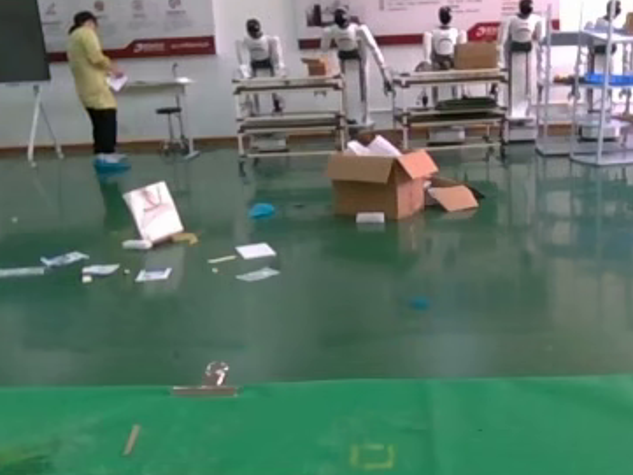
Can you measure the point at 446,241 to the point at 213,262? In m, please. Tell me briefly.

Best guess: 1.41 meters.

Distance of the point at 297,269 relative to the point at 523,326? In m, please. Tell me briefly.

Just about 1.38 meters.

Do you think the point at 460,290 or the point at 523,326 is closer to the camera? Answer in a sentence.

The nearer one is the point at 523,326.

does the point at 262,55 exceed 20 meters in distance from the camera

no

Looking at this photo, what's the depth of the point at 213,262? In m, please. Tell me briefly.

Around 3.98 meters.

Can you tell me whether the point at 297,269 or the point at 78,319 is closer to the camera? Answer in a sentence.

The closer one is the point at 78,319.

